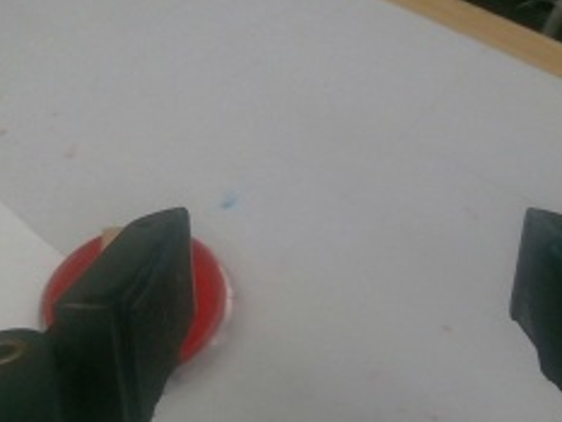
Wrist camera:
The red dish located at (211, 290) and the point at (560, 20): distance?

Around 1593 millimeters.

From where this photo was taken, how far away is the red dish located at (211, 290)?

Approximately 232 millimeters.

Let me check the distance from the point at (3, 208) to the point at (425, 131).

That's roughly 250 millimeters.

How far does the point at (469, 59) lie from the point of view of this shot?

404 millimeters.

